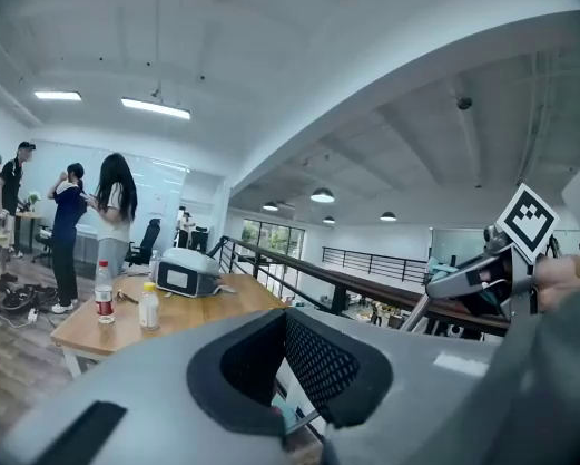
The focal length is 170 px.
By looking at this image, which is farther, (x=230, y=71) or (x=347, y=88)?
(x=230, y=71)

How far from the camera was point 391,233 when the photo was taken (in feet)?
19.699

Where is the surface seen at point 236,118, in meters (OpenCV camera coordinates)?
(-1.150, -2.464, 3.109)

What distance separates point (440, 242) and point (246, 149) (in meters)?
6.821

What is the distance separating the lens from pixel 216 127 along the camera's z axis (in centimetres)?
326.1

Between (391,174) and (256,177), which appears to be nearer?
(256,177)

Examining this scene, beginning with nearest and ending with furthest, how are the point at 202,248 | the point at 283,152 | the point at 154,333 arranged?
the point at 154,333 < the point at 283,152 < the point at 202,248

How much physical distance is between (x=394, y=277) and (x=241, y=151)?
651.1 cm

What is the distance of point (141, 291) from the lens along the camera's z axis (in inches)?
27.20

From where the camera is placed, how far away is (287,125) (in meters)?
1.671

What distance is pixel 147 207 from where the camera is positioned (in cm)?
274.4

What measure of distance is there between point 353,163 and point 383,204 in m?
2.615

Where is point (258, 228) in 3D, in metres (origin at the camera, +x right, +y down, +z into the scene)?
(-1.315, -0.182, 7.025)

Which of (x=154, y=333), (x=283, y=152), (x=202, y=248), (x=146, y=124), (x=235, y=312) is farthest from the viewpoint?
(x=202, y=248)

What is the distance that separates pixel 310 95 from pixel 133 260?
3620 mm

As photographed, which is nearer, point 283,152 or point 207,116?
point 283,152

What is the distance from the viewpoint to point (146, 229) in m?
2.735

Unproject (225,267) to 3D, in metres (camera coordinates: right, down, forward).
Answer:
(-1.486, 0.811, 3.721)

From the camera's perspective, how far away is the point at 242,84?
2.231 metres

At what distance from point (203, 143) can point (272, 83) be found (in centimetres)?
202.4

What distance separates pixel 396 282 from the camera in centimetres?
555.3

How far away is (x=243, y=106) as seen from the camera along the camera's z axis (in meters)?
2.754

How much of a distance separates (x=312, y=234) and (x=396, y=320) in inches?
200.41
